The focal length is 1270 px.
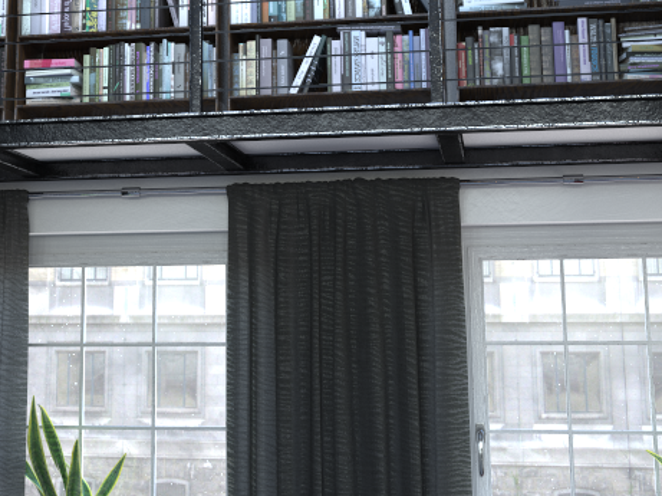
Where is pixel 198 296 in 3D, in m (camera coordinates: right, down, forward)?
(-0.56, 0.21, 5.42)

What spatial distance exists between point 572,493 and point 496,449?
33 centimetres

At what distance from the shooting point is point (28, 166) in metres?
5.26

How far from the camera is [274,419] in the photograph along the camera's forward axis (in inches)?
202

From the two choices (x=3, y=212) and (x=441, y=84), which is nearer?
(x=441, y=84)

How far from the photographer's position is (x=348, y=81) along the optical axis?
16.4 feet

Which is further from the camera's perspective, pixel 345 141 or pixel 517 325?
pixel 517 325

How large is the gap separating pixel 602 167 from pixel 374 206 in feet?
2.98

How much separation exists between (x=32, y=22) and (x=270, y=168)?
117 cm

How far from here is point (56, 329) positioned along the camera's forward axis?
216 inches

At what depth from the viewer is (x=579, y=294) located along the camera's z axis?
522 centimetres

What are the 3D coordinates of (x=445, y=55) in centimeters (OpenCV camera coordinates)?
(46, -78, 514)

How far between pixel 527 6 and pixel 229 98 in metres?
1.28

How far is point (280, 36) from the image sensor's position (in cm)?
524

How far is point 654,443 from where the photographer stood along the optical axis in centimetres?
513

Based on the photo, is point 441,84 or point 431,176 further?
point 431,176

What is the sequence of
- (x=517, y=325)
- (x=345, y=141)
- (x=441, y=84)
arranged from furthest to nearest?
(x=517, y=325)
(x=345, y=141)
(x=441, y=84)

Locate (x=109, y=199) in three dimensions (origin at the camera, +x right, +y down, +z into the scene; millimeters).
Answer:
(-936, -204, 5353)

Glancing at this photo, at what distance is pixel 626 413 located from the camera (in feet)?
17.0

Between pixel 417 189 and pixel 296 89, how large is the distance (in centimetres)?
62

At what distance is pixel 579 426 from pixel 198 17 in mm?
2215

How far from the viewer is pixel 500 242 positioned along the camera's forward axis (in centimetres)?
526

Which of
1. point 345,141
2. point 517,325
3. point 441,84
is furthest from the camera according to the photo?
point 517,325
